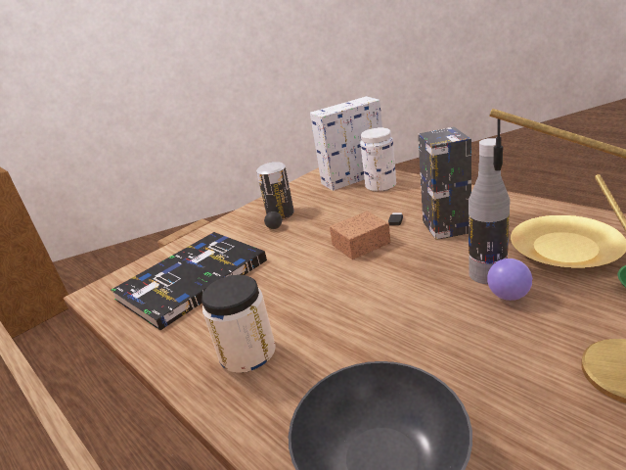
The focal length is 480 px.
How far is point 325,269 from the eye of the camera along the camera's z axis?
0.89 metres

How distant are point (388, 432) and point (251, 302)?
239 millimetres

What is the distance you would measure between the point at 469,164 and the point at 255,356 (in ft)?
1.65

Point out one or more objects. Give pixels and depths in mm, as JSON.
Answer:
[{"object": "plate", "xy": [568, 241], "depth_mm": 842}, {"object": "can", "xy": [275, 189], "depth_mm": 1066}, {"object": "jar", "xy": [238, 323], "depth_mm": 643}, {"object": "box", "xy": [343, 139], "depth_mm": 1166}]

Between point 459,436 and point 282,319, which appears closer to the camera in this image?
point 459,436

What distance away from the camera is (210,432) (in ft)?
1.99

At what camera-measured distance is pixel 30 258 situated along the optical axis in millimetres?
2411

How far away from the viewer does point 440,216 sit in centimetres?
90.1

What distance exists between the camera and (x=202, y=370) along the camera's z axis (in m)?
0.71

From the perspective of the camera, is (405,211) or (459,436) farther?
(405,211)

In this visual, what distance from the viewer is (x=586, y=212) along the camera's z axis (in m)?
0.92

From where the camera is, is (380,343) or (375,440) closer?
(375,440)

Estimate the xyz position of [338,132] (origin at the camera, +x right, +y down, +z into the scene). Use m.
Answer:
(0.062, -0.246, 1.153)

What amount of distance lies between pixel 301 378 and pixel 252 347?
80 mm

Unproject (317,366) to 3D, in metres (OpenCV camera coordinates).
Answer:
(0.006, 0.186, 0.678)

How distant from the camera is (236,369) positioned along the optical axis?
2.238 ft

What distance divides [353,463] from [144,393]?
1.65 m

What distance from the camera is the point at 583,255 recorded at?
80.1 cm
